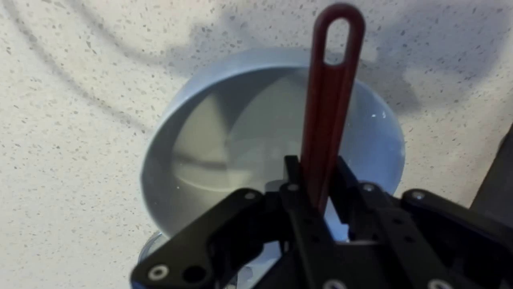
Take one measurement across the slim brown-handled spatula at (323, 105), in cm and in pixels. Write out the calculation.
Real span ~ 2.0 cm
Edges: (306, 102), (347, 110)
Span in pixels = sqrt((347 - 306)**2 + (110 - 102)**2) = 42 px
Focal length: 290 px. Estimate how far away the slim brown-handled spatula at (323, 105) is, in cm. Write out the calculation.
Depth = focal length * real span / span in pixels = 290 * 2.0 / 42 = 13.8 cm
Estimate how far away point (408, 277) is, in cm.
7.3
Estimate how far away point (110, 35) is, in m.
0.191
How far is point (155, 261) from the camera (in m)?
0.087
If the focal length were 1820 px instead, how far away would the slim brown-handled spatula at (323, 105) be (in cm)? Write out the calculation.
Depth = focal length * real span / span in pixels = 1820 * 2.0 / 42 = 86.7 cm
